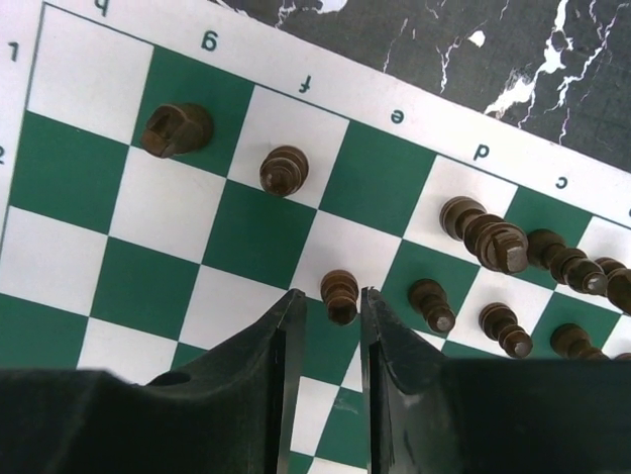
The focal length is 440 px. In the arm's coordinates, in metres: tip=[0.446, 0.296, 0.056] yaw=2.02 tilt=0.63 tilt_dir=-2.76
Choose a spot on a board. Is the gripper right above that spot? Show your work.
Board: pixel (121, 253)
Spot straight below the gripper: (329, 271)
Error right in the picture ≈ -0.082 m
Error up in the picture ≈ 0.010 m
Picture right, in the arm's axes = (cos(yaw), sin(yaw)) = (cos(2.02), sin(2.02)) = (-0.434, 0.901)
Picture up, in the arm's axes = (-sin(yaw), cos(yaw)) = (-0.901, -0.434)
Move = error right × picture right + error up × picture up = -0.082 × (-0.434, 0.901) + 0.010 × (-0.901, -0.434) = (0.027, -0.078) m
Goal = tip + move = (0.446, 0.296) + (0.027, -0.078) = (0.473, 0.218) m
Length of the move = √(0.027² + (-0.078)²) = 0.083 m
Lined up (within 0.02 m)? 0.083 ≥ 0.02, so no
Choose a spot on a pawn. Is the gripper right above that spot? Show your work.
Pawn: pixel (570, 339)
Spot straight below the gripper: (329, 271)
Error right in the picture ≈ 0.107 m
Error up in the picture ≈ -0.033 m
Picture right, in the arm's axes = (cos(yaw), sin(yaw)) = (cos(2.02), sin(2.02)) = (-0.434, 0.901)
Picture up, in the arm's axes = (-sin(yaw), cos(yaw)) = (-0.901, -0.434)
Move = error right × picture right + error up × picture up = 0.107 × (-0.434, 0.901) + (-0.033) × (-0.901, -0.434) = (-0.017, 0.111) m
Goal = tip + move = (0.446, 0.296) + (-0.017, 0.111) = (0.429, 0.407) m
Length of the move = √((-0.017)² + 0.111²) = 0.112 m
Lined up (within 0.02 m)? 0.112 ≥ 0.02, so no
